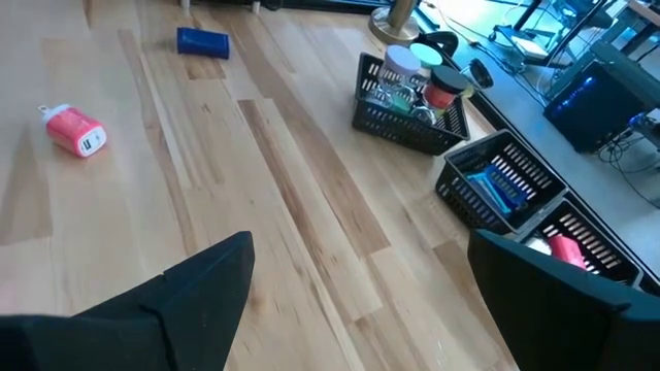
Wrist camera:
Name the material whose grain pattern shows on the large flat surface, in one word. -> Wood
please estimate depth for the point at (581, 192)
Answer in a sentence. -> The camera's distance to the point at (581, 192) comes out to 2183 mm.
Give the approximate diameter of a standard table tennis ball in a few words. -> About 40 millimetres
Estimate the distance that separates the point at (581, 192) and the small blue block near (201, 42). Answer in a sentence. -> The distance from the point at (581, 192) to the small blue block near (201, 42) is 2520 mm.
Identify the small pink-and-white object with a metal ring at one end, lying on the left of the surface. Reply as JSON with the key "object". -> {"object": "USB charger"}
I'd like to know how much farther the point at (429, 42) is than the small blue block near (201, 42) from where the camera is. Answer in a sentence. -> Behind the small blue block near (201, 42), at a greater camera distance, sits the point at (429, 42), by 234 mm.
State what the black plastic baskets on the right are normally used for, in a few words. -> Holding and organising small items
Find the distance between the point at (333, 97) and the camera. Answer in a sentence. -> The photo places the point at (333, 97) at a depth of 467 mm.
